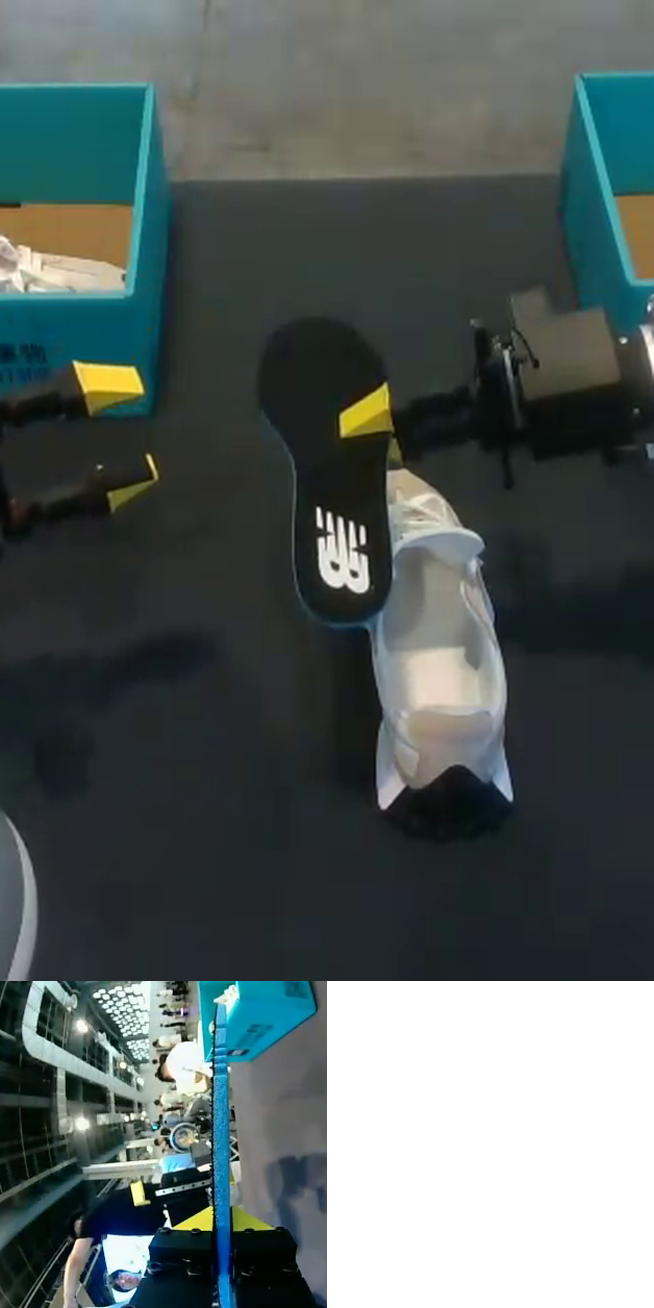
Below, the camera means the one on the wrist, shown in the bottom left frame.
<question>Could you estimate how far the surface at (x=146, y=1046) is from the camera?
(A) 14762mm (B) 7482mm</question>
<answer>(B)</answer>
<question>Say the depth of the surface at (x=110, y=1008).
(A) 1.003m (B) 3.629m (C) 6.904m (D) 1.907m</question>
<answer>(C)</answer>
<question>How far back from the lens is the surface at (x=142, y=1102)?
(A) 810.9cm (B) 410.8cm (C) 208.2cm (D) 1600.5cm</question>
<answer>(A)</answer>
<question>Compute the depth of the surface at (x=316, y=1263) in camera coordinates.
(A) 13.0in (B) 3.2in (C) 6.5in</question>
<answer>(A)</answer>
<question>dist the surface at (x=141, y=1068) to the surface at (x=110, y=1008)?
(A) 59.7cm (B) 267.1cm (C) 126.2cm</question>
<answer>(B)</answer>
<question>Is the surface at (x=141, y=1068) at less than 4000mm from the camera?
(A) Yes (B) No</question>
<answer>(B)</answer>
